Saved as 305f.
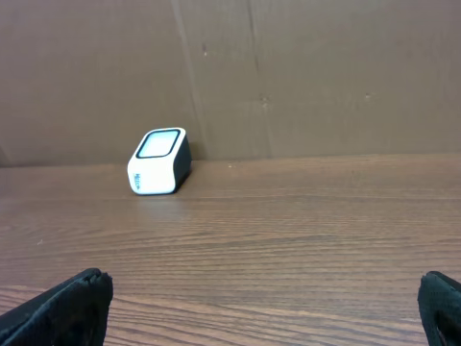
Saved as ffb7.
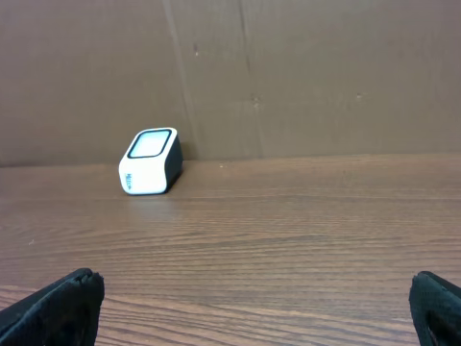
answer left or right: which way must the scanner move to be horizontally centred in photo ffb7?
right
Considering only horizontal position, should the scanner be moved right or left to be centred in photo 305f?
right
